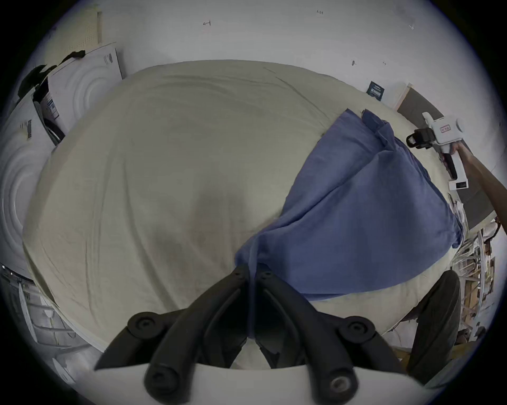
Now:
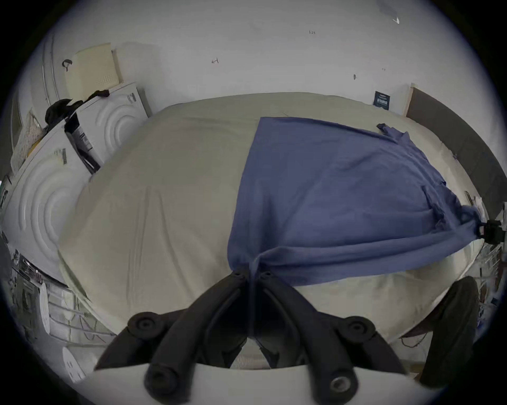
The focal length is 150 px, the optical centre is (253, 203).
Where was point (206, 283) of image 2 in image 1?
[189, 286]
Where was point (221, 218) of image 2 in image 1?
[206, 189]
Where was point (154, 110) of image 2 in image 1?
[130, 71]
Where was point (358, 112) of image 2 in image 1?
[353, 95]
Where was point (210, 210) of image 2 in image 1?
[189, 177]
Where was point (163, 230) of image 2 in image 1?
[124, 206]
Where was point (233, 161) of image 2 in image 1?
[221, 119]
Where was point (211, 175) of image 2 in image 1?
[192, 133]
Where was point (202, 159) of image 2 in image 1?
[181, 115]
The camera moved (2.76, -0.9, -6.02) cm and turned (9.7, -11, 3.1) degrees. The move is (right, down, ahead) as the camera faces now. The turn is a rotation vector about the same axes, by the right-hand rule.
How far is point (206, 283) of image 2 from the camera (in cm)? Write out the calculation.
Match in image 1: (189, 286)
Lens distortion: too large to triangulate
Estimated depth ≈ 16.1 cm
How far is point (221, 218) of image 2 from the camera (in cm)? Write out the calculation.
Match in image 1: (206, 189)
Lens distortion: small
Corrected for the turn = (206, 189) rotated by (-9.7, 11, -3.1) degrees = (236, 216)
Parallax in x = 236 - 221 = 15 px
Pixels from centre = 236 - 253 = -17 px
Depth = (focal length * move right - pixels from centre * move ahead) / parallax = (150 * 2.76 - (-17) * (-6.02)) / 15 = (414 - 102.34) / 15 = 311.66 / 15 = 20.8 cm
